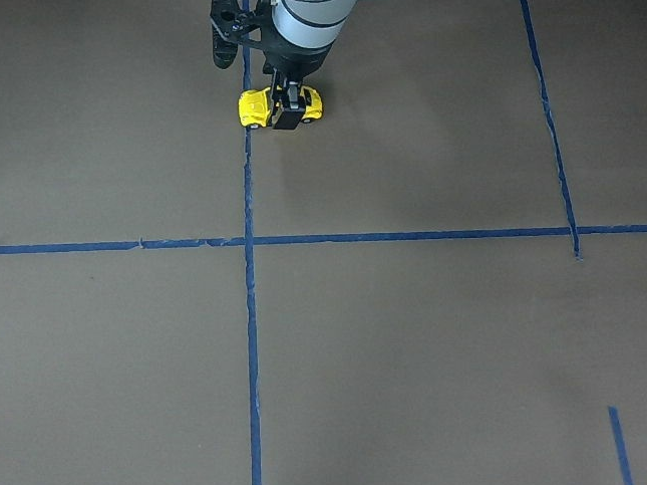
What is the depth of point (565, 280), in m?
0.833
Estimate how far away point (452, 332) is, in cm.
80.1
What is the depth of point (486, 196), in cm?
87.3
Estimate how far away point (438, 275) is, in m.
0.821
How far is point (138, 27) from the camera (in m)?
0.955
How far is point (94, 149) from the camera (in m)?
0.877
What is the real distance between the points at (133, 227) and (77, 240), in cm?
6.7
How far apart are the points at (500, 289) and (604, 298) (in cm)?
12.6
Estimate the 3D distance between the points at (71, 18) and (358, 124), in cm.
42.1
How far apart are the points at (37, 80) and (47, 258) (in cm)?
24.6
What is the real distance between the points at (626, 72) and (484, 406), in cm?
50.2
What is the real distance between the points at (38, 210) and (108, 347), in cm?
19.2
